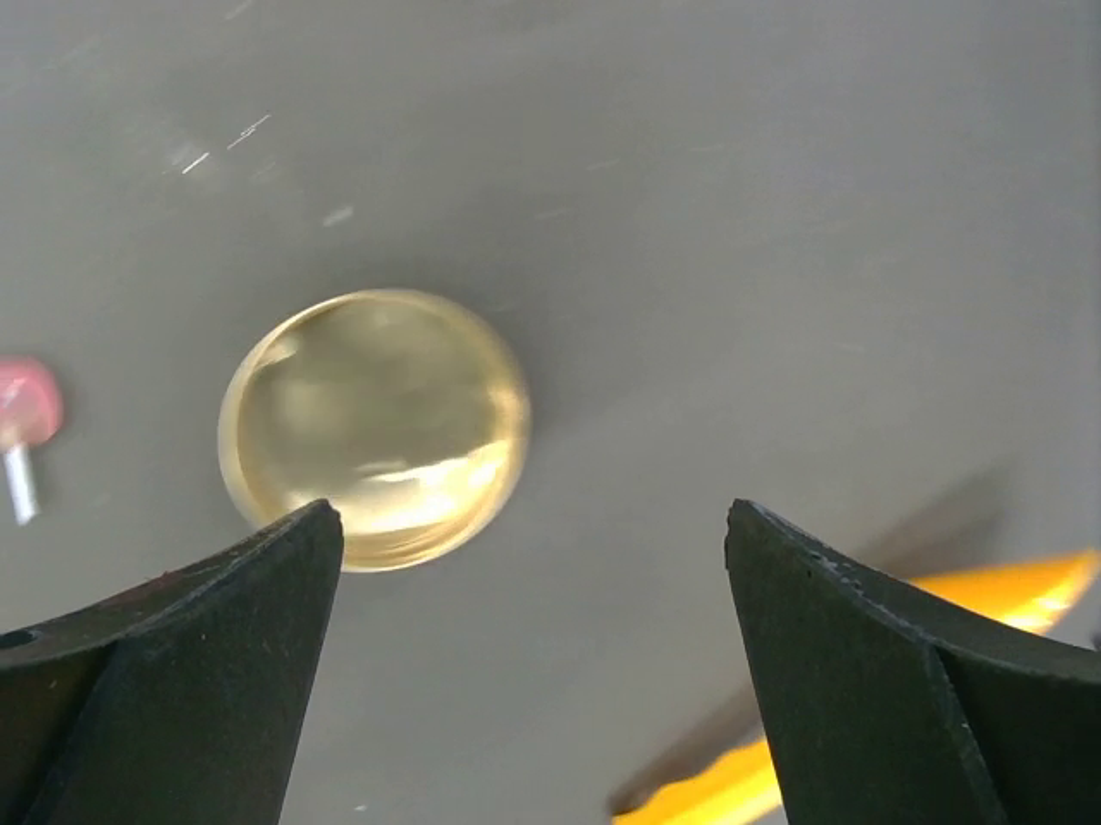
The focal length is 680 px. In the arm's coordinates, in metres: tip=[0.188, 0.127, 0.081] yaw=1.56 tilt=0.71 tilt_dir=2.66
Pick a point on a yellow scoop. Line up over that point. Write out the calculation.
Yellow scoop: at (1026, 597)
Spot straight below the gripper: (452, 427)
Error right in the picture ≈ 0.256 m
Error up in the picture ≈ -0.095 m
Picture right, in the arm's axes = (cos(yaw), sin(yaw)) = (cos(1.56), sin(1.56)) = (0.011, 1.000)
Picture up, in the arm's axes = (-sin(yaw), cos(yaw)) = (-1.000, 0.011)
Move = error right · picture right + error up · picture up = 0.256 · (0.011, 1.000) + (-0.095) · (-1.000, 0.011) = (0.098, 0.255) m
Goal = tip + move = (0.188, 0.127) + (0.098, 0.255) = (0.286, 0.382) m
Distance to move = √(0.098² + 0.255²) = 0.273 m
Lined up before moving (within 0.02 m)? 0.273 ≥ 0.02, so no
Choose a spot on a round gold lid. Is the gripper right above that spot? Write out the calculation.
Round gold lid: at (381, 404)
Spot straight below the gripper: (452, 427)
Error right in the picture ≈ -0.021 m
Error up in the picture ≈ 0.009 m
Picture right, in the arm's axes = (cos(yaw), sin(yaw)) = (cos(1.56), sin(1.56)) = (0.011, 1.000)
Picture up, in the arm's axes = (-sin(yaw), cos(yaw)) = (-1.000, 0.011)
Move = error right · picture right + error up · picture up = -0.021 · (0.011, 1.000) + 0.009 · (-1.000, 0.011) = (-0.009, -0.021) m
Goal = tip + move = (0.188, 0.127) + (-0.009, -0.021) = (0.179, 0.106) m
Distance to move = √((-0.009)² + (-0.021)²) = 0.023 m
Lined up (within 0.02 m)? 0.023 ≥ 0.02, so no
